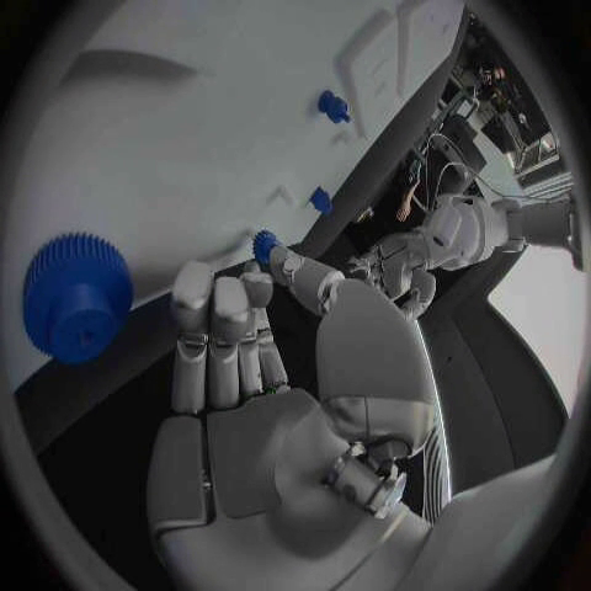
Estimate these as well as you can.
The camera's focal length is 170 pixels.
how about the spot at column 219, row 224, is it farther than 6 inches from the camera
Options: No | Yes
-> No
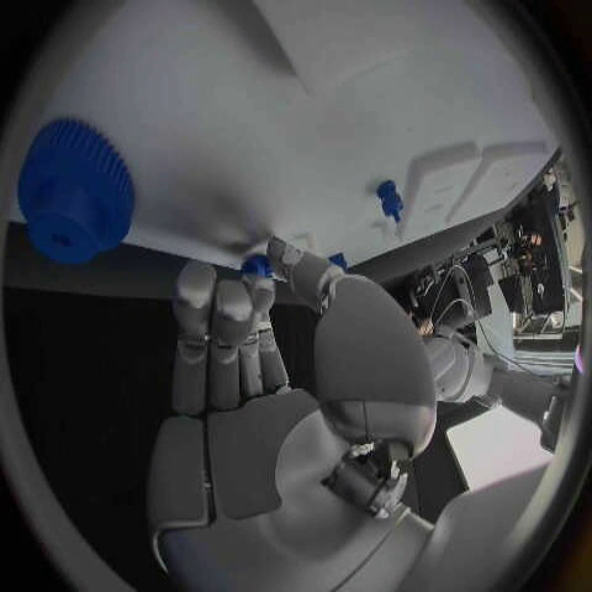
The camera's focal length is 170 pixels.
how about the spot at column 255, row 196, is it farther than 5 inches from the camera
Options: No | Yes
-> No
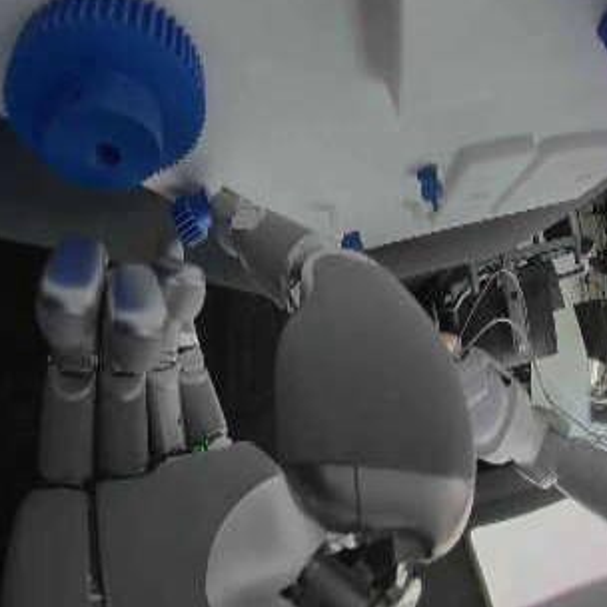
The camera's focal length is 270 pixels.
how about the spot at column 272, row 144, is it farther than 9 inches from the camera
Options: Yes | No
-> No
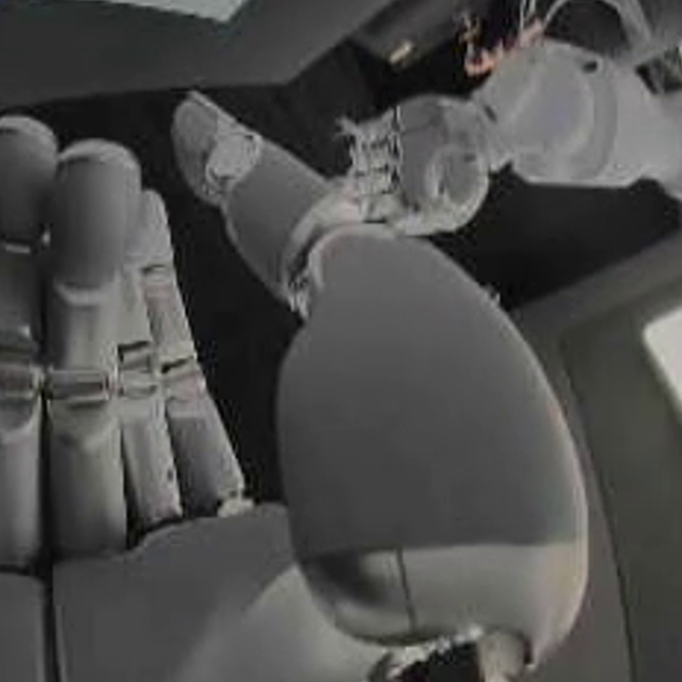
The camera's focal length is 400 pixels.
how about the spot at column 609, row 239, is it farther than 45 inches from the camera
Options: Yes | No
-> Yes
